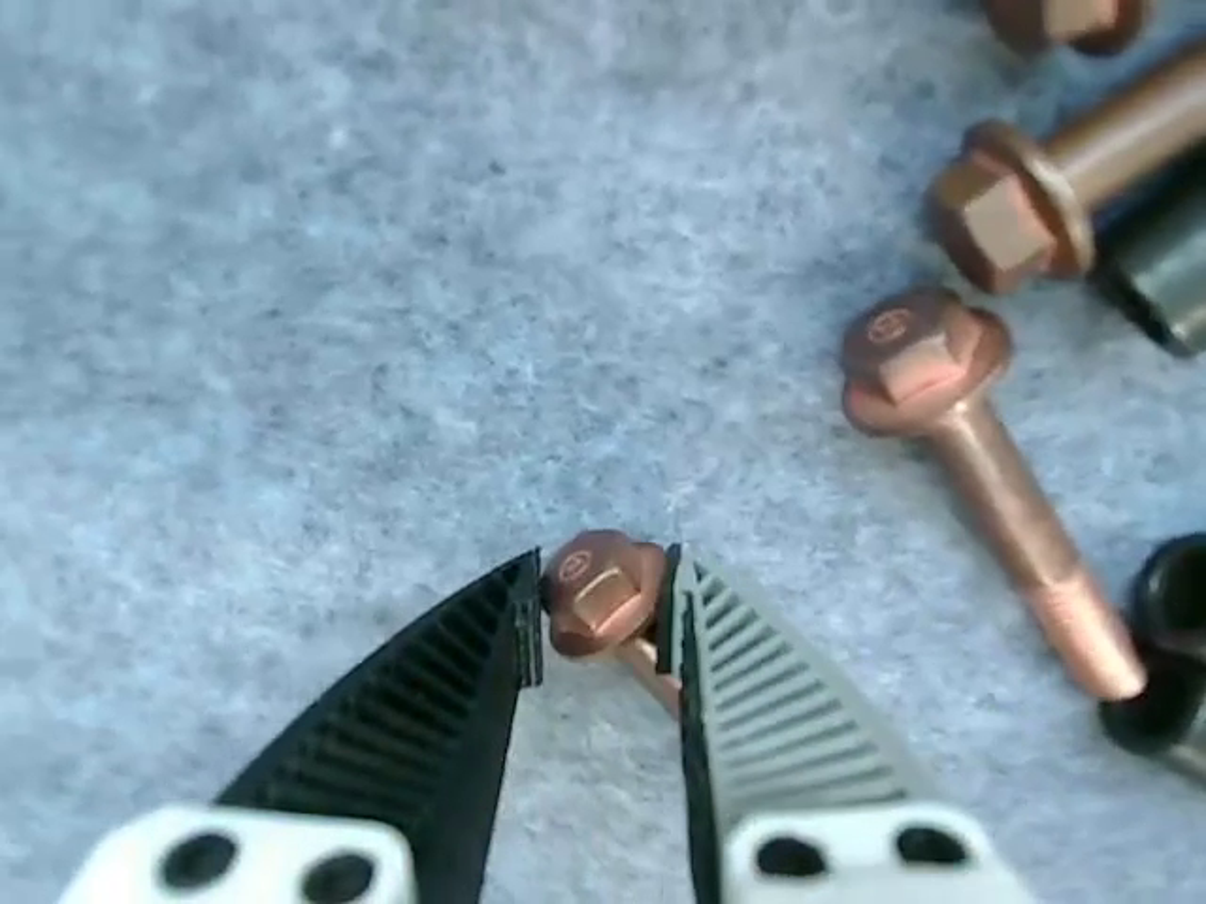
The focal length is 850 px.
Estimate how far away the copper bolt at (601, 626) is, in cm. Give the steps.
True span ≈ 1.4 cm
Opposite edges: (551, 632), (652, 621)
Span in pixels = √((652 − 551)² + (632 − 621)²) = 102 px
Distance = focal length × true span / span in pixels = 850 × 1.4 / 102 = 11.7 cm
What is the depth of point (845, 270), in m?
0.11
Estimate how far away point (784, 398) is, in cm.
11.4
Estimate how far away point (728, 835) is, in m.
0.07
